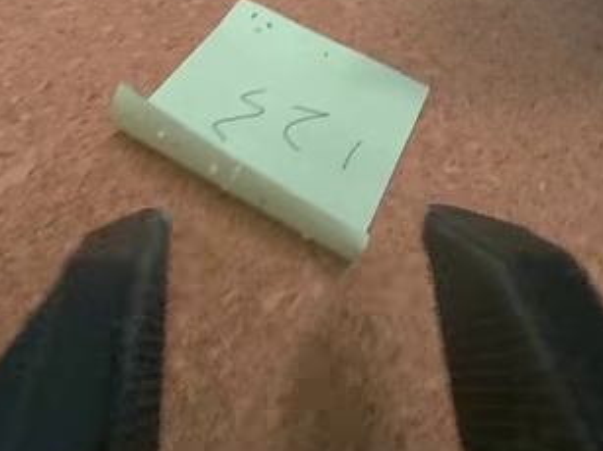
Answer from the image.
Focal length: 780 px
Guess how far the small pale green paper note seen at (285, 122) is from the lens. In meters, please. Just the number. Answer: 0.162
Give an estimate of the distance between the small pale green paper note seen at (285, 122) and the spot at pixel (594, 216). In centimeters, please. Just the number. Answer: 6.9
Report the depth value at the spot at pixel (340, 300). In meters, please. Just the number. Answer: 0.135
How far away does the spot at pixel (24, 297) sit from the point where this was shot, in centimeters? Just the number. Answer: 11.6
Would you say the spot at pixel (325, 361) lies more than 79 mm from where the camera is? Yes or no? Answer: Yes.
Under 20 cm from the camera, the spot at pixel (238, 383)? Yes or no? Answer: Yes.
